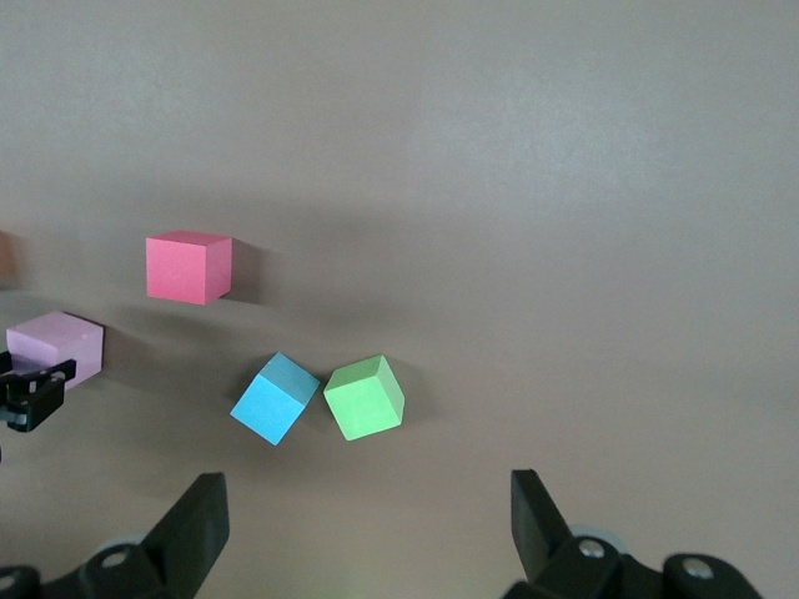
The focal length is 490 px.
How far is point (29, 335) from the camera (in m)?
0.489
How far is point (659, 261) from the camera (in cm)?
47.9
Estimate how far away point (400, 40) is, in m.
0.448
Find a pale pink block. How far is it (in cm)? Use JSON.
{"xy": [54, 337], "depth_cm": 49.5}
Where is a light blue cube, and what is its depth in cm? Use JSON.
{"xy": [281, 389], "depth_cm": 48.5}
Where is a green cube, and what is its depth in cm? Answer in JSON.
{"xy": [365, 396], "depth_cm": 47.9}
